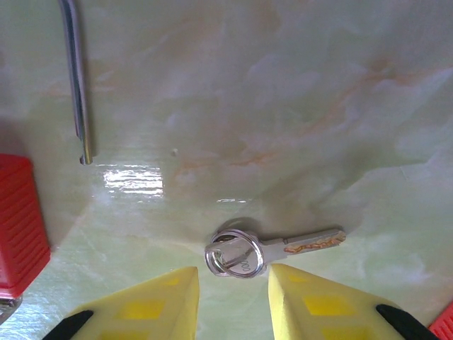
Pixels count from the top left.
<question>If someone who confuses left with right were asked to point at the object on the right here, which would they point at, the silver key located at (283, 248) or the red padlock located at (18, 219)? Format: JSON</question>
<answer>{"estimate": "the red padlock"}</answer>
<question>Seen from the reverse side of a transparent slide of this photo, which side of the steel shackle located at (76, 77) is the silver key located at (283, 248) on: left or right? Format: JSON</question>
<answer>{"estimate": "left"}</answer>
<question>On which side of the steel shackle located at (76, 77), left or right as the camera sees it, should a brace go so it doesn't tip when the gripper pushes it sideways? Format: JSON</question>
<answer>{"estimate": "left"}</answer>
